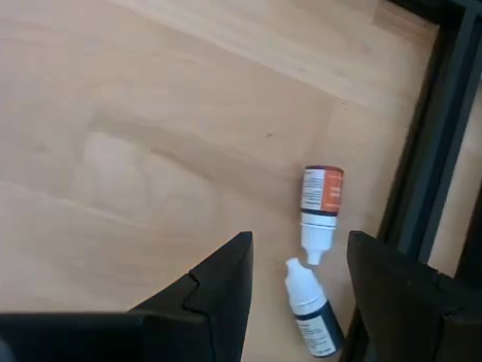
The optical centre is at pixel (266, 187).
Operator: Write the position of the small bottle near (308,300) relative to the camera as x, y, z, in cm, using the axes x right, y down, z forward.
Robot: (2.1, 5.6, 16.6)
